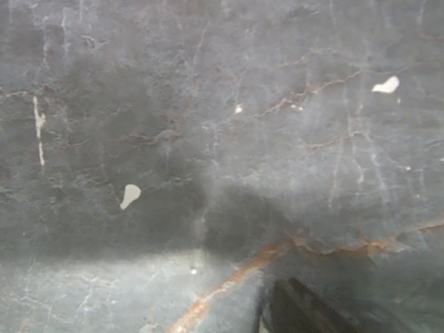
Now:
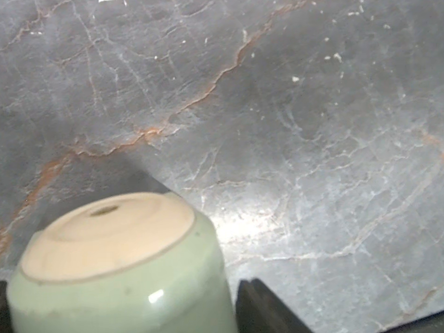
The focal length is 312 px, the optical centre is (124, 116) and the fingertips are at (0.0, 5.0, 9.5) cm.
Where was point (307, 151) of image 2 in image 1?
out of view
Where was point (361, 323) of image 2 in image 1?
out of view
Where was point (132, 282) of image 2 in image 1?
out of view
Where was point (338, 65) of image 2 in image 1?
out of view
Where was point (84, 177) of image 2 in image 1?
[295, 269]
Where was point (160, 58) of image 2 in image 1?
[413, 170]
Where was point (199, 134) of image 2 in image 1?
[421, 261]
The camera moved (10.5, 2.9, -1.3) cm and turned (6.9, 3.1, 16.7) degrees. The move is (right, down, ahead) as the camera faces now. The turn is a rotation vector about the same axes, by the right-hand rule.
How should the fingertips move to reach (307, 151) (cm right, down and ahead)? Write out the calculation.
In image 1: out of view, so can't triangulate
Estimated depth ≈ 16.3 cm
Right of the camera = (x - centre x) * depth / focal length = (307 - 124) * 16.3 / 312 = 9.6 cm
Down from the camera = (y - centre y) * depth / focal length = (151 - 116) * 16.3 / 312 = 1.8 cm
From the fingertips = (right, down, depth) - fingertips = (9.6, 1.8, 16.3) - (0.0, 5.0, 9.5) = (9.6, -3.2, 6.8) cm
Would closing now pinch that exact spot? no
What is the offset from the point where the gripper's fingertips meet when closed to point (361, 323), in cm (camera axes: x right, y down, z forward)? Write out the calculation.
In image 1: out of view, so can't triangulate
Estimated depth ≈ 16.4 cm
Right of the camera ≈ 12.5 cm
Down from the camera ≈ 10.2 cm
From the fingertips = (right, down, depth) - fingertips = (12.5, 10.2, 16.4) - (0.0, 5.0, 9.5) = (12.5, 5.2, 6.9) cm
Would closing now pinch that exact spot? no
